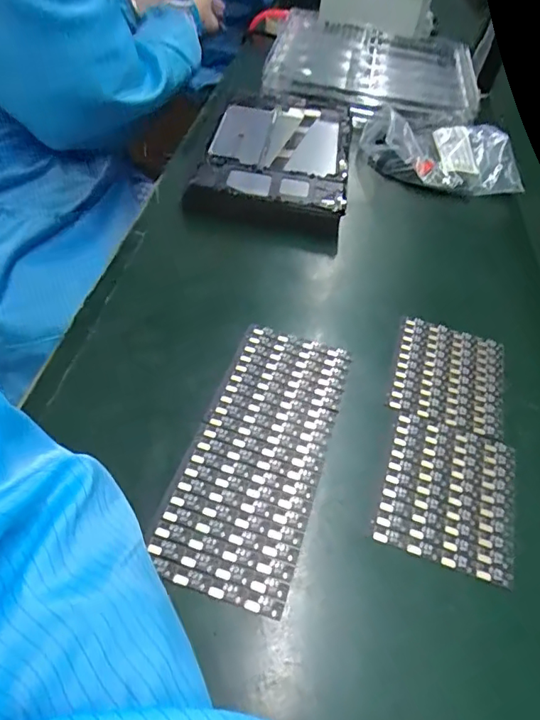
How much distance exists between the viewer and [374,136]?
676mm

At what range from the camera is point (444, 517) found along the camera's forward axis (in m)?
0.322

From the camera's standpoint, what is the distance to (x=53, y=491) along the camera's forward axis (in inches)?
8.74

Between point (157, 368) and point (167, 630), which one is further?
point (157, 368)

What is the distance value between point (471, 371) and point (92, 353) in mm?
291

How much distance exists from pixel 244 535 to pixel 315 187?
0.373 m

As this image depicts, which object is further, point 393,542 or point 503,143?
point 503,143

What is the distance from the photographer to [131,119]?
72.9 centimetres

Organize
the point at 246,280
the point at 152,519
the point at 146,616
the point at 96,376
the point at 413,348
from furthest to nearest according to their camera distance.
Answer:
1. the point at 246,280
2. the point at 413,348
3. the point at 96,376
4. the point at 152,519
5. the point at 146,616

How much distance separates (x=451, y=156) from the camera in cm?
62.1

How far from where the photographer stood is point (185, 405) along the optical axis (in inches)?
14.34

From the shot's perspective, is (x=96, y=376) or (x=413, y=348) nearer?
(x=96, y=376)

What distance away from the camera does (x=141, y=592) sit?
8.34 inches

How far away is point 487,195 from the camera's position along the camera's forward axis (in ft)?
2.004

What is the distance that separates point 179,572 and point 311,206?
0.368 m

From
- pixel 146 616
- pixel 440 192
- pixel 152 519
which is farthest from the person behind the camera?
pixel 440 192

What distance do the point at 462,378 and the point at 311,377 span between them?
118mm

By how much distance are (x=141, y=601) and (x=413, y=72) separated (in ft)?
4.720

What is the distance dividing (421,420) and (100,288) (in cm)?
28.6

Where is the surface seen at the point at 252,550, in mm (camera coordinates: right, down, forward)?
(-10, 108, 296)

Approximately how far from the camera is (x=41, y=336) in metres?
0.635

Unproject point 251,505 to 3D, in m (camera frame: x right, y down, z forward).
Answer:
(-0.011, 0.088, 0.315)

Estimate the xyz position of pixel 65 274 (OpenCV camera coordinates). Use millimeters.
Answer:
(-256, -107, 657)
